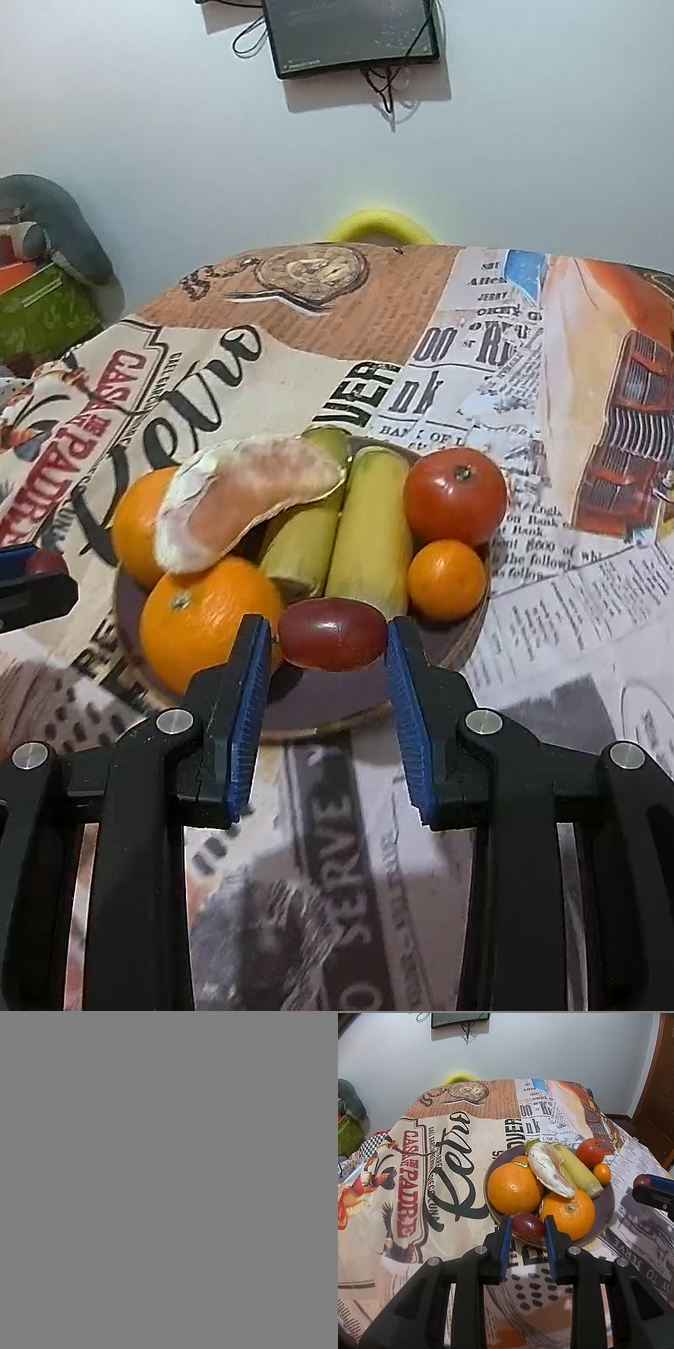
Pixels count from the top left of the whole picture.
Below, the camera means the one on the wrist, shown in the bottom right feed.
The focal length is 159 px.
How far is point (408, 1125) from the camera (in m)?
0.282
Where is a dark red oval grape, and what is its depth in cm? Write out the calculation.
Location: (527, 1225)
Edge pixels: (524, 1239), (532, 1214)
Span in the image = sqrt((532 - 524)^2 + (1239 - 1214)^2) = 26 px
Real span: about 2.0 cm
Distance = focal length * real span / span in the image = 159 * 2.0 / 26 = 12.2 cm
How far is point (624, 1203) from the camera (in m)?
0.235
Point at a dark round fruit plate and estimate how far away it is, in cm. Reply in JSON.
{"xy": [603, 1217], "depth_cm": 19.7}
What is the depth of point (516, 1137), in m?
0.326
